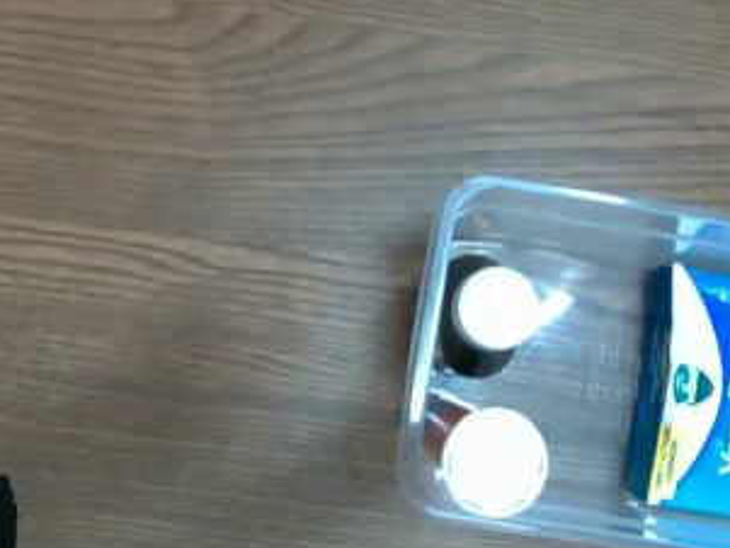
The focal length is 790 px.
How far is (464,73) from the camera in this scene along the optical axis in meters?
0.412

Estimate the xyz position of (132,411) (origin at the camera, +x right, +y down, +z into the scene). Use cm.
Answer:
(-11.1, 6.5, 38.3)

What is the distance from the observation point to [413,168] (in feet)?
1.327

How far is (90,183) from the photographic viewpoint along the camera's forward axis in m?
0.393

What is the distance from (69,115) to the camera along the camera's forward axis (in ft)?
1.300

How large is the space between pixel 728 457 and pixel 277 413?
211mm

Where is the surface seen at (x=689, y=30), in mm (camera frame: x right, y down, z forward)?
(179, -135, 423)

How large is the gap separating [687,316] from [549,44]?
0.161 metres

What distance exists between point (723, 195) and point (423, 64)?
0.576 ft

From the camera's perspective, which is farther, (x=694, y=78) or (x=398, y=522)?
(x=694, y=78)

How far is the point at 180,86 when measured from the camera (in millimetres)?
401

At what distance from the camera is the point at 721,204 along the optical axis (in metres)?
0.414

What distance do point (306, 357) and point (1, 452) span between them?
0.149 metres

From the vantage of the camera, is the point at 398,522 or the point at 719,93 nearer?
the point at 398,522

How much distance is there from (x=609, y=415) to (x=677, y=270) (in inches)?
3.21

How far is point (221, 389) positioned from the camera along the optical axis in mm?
387

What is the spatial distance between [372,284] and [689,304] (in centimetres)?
15.2

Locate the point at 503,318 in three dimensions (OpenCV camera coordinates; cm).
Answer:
(5.0, 1.6, 28.2)

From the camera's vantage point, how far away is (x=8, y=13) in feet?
1.312

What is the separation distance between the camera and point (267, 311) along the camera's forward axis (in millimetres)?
392

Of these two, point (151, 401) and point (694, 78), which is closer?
point (151, 401)
